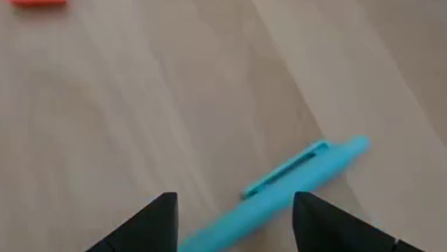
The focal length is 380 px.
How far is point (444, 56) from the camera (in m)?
0.166
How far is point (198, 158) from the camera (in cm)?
13.4
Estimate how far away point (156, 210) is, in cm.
9.0
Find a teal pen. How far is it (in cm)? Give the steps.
Pixel: (273, 204)
Opposite edges: (252, 183), (273, 215)
Size in the image = sqrt((273 - 252)^2 + (215 - 183)^2) = 38 px
True size ≈ 1.3 cm
Distance from the camera = focal length * true size / size in the image = 380 * 1.3 / 38 = 13.0 cm
